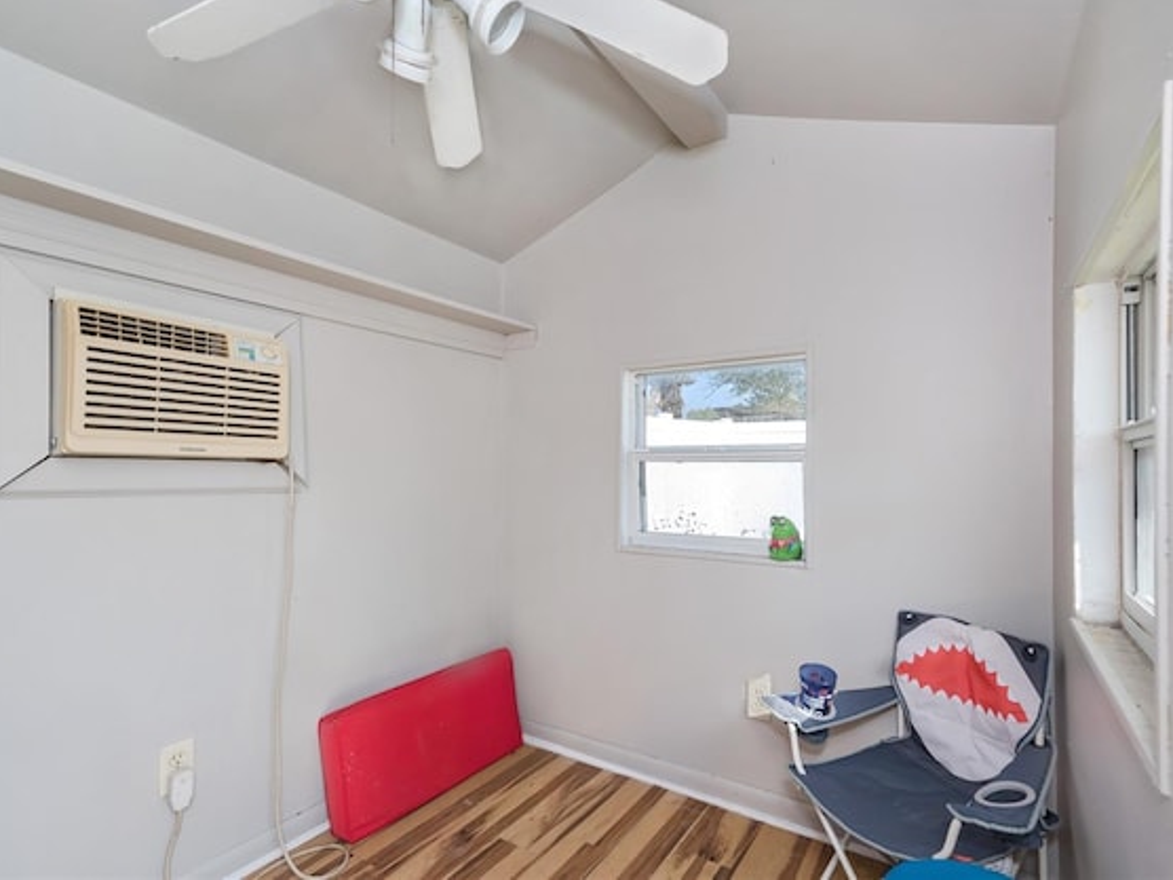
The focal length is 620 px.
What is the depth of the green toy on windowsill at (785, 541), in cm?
231.2
